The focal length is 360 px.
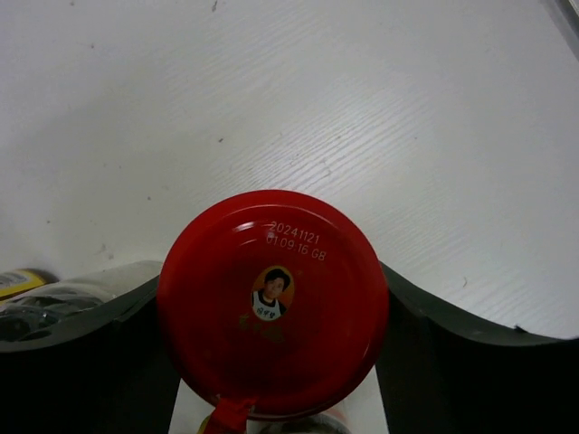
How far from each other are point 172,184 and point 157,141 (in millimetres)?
31

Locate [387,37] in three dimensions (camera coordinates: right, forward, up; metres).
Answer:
(0.065, 0.237, 0.123)

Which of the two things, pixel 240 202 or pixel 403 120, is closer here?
pixel 240 202

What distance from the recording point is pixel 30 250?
0.774 feet

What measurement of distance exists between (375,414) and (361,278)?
0.593 feet

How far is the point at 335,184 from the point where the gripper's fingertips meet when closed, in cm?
10.2

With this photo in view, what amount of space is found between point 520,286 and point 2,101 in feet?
1.21

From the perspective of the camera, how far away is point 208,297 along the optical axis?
0.321ft

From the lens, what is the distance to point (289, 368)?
9.8 cm

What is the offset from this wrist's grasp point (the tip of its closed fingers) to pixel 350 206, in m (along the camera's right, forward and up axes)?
(0.044, 0.086, 0.028)

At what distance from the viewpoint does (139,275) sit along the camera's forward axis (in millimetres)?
204

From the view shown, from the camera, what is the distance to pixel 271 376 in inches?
3.83

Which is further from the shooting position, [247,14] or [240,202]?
[247,14]

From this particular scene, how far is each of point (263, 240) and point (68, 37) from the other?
0.24 m

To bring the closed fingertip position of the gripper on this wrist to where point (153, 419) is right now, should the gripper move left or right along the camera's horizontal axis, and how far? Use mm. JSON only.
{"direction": "left", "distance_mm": 34}

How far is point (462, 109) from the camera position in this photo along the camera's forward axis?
23.6cm

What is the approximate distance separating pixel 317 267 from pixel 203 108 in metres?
0.18

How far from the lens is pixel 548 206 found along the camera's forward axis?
0.770 ft

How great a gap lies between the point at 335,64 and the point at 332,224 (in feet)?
0.57

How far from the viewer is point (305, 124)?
0.775ft

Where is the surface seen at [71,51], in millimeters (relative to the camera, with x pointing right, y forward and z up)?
(-148, 238, 114)

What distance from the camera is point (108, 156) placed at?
0.776ft

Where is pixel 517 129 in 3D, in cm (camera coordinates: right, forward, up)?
(15.2, 23.5, 6.0)

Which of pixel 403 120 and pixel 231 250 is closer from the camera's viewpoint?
pixel 231 250

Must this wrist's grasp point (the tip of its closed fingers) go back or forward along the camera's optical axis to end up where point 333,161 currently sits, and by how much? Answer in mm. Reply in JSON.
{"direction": "forward", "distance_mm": 87}
